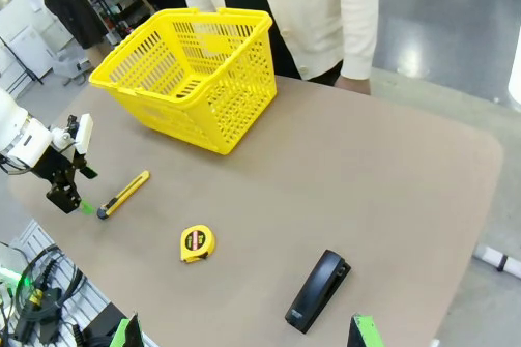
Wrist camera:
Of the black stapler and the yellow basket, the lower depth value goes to the black stapler.
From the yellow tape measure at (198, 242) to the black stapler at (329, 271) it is 23.8 cm.
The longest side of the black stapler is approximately 11.3 cm.
